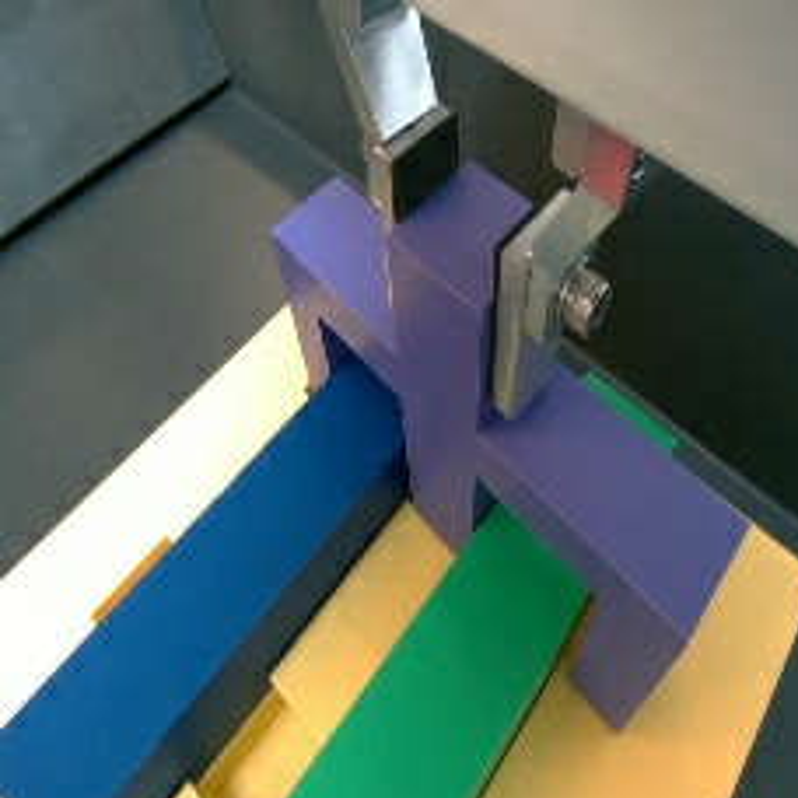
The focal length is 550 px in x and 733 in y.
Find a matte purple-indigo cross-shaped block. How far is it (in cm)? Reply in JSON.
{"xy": [656, 547], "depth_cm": 12.8}
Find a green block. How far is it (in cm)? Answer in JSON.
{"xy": [397, 782], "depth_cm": 14.7}
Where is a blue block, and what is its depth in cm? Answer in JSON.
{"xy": [159, 687], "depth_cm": 15.9}
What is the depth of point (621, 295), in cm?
28.6
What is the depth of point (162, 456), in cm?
22.5
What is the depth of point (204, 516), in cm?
18.2
